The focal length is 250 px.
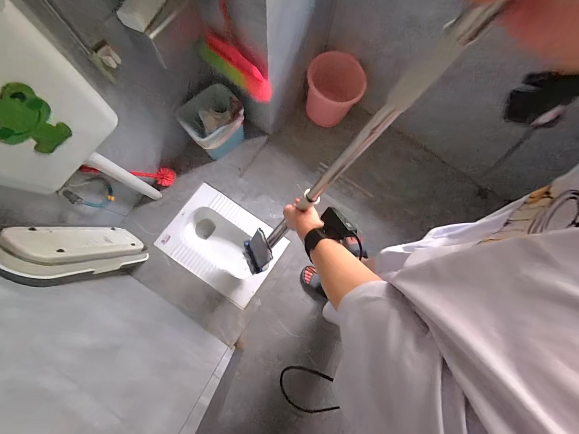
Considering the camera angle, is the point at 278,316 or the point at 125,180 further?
the point at 278,316

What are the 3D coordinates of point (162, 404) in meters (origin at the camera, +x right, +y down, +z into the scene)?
(-0.321, 0.473, 0.635)

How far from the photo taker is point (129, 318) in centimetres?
87.5

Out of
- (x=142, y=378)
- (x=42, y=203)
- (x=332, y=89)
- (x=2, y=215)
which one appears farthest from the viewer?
(x=332, y=89)

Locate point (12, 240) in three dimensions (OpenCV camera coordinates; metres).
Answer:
(-0.788, 0.066, 0.715)

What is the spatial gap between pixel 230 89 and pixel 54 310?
1.029m

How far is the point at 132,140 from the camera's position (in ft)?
3.690

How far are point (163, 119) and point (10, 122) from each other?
2.200 ft

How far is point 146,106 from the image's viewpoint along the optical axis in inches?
42.91

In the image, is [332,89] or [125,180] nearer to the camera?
[125,180]

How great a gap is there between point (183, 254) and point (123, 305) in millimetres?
372

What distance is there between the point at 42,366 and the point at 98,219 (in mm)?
766

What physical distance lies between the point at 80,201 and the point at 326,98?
1.150 metres

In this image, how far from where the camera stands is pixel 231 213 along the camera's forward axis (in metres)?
1.320

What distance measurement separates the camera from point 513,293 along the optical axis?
0.187 meters

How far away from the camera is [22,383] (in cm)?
45.2

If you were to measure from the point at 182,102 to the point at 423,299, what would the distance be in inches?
49.18

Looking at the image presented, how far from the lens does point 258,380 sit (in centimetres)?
122.8

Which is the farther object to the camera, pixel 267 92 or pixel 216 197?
pixel 216 197

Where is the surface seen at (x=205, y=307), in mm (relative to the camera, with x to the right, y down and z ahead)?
(-403, 431, 1203)

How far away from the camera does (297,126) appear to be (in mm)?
1413

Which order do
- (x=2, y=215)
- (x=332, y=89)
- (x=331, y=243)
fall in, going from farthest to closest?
(x=332, y=89)
(x=2, y=215)
(x=331, y=243)

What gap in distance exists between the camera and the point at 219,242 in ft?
4.619
